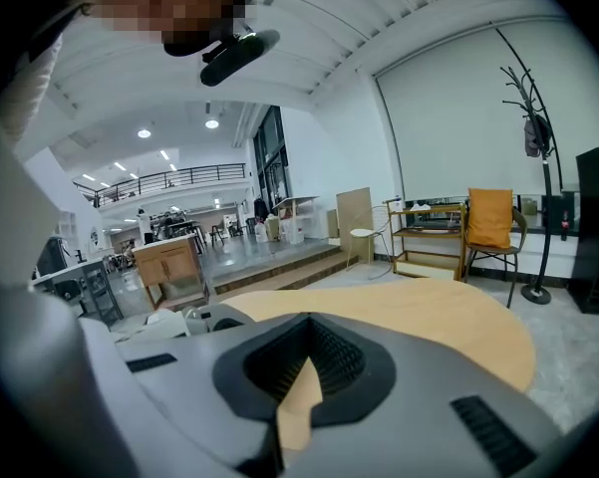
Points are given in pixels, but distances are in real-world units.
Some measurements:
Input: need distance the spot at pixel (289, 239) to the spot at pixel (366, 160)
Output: 5.9 ft.
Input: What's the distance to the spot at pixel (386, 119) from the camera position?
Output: 4.6 ft.
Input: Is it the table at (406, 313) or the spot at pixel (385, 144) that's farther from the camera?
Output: The spot at pixel (385, 144).
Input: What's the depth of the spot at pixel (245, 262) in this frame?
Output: 6.7 ft.
